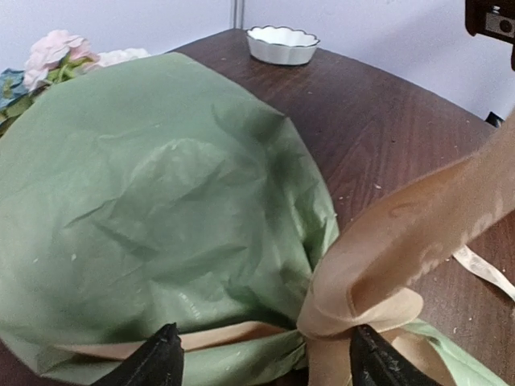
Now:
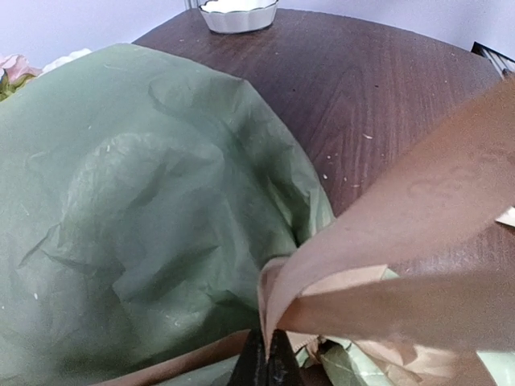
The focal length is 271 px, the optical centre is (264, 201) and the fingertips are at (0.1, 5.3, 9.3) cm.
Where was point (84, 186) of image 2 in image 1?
[146, 173]
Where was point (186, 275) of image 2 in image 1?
[212, 267]
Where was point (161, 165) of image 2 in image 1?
[214, 171]
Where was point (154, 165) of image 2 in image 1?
[208, 170]
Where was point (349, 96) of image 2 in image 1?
[367, 147]
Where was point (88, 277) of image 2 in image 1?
[127, 251]
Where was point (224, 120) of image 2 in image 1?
[266, 146]
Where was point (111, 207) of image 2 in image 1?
[164, 196]
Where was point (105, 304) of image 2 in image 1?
[135, 278]
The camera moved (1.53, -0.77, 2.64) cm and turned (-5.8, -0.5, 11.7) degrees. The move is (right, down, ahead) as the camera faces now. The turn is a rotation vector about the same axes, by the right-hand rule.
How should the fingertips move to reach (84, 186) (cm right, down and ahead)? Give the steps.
Match in image 1: (146, 173)
Lens distortion: too large to triangulate
Depth ~ 9.6 cm
Right of the camera ~ -7.5 cm
Down from the camera ~ -0.6 cm
From the fingertips = (right, down, depth) - fingertips = (-7.5, -0.6, 9.6) - (0.1, 5.3, 9.3) = (-7.6, -5.9, 0.3) cm
Between the fingers? no
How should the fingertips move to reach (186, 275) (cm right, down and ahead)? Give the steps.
Match in image 1: (212, 267)
Lens distortion: too large to triangulate
Depth ~ 11.5 cm
Right of the camera ~ -3.5 cm
Down from the camera ~ 3.3 cm
From the fingertips = (right, down, depth) - fingertips = (-3.5, 3.3, 11.5) - (0.1, 5.3, 9.3) = (-3.6, -2.0, 2.2) cm
Between the fingers? no
